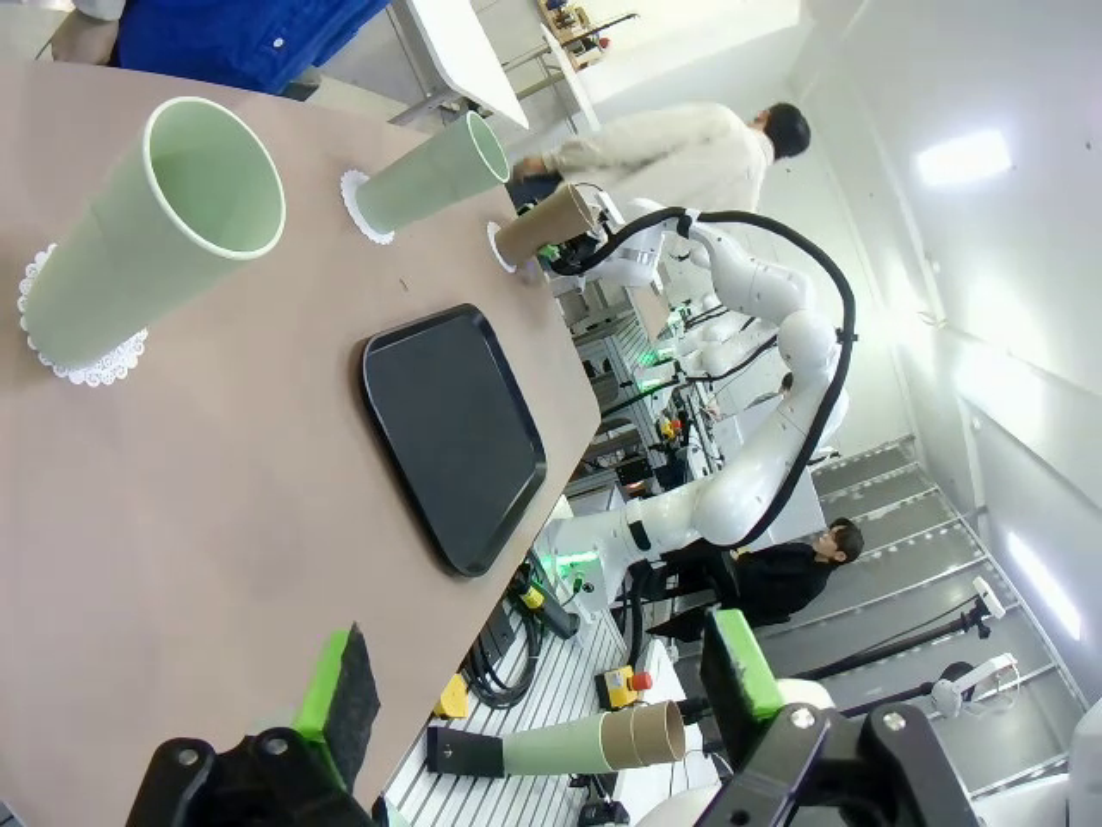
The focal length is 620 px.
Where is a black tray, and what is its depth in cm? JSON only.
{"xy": [441, 395], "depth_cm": 67.7}
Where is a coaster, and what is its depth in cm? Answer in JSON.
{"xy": [112, 366], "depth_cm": 31.2}
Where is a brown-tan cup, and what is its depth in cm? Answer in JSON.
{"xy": [656, 724], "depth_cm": 72.0}
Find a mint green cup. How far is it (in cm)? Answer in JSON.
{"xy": [116, 259], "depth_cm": 21.7}
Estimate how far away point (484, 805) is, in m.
0.708
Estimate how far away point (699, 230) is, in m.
1.100
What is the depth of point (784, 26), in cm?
347.4
